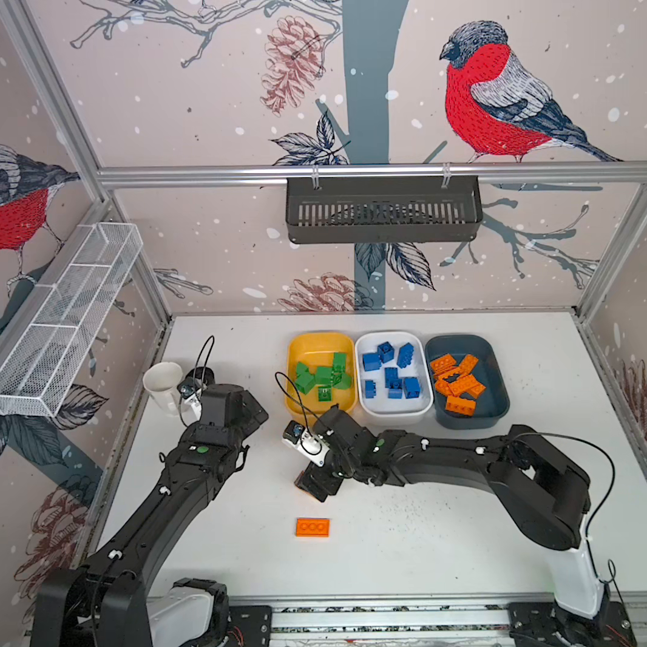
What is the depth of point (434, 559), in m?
0.83
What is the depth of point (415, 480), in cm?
64.4
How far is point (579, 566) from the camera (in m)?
0.56
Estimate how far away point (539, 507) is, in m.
0.50
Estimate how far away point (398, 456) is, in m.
0.65
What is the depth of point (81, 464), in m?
0.91
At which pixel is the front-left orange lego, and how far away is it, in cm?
(306, 526), 85.4 cm
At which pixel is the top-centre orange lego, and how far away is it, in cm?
(464, 406), 101.7 cm
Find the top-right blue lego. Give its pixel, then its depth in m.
(412, 386), 1.052 m
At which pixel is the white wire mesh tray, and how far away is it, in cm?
(98, 258), 91.5 cm
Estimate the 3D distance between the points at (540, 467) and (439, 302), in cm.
75.1
